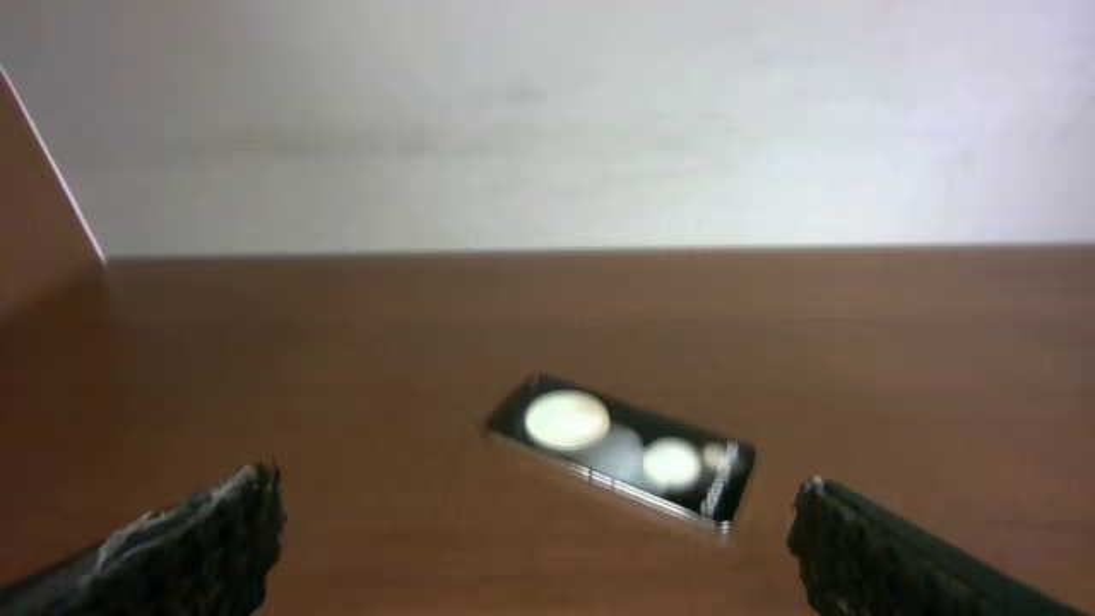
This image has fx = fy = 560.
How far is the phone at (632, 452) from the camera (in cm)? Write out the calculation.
Actual span: about 16.9 cm
Edge pixels: (502, 406), (742, 491)
Span in pixels = sqrt((742 - 502)^2 + (491 - 406)^2) = 255 px
Distance from the camera = focal length * actual span / span in pixels = 560 * 16.9 / 255 = 37.1 cm
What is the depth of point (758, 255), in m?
0.603
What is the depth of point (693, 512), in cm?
31.3
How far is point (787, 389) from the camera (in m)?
0.405
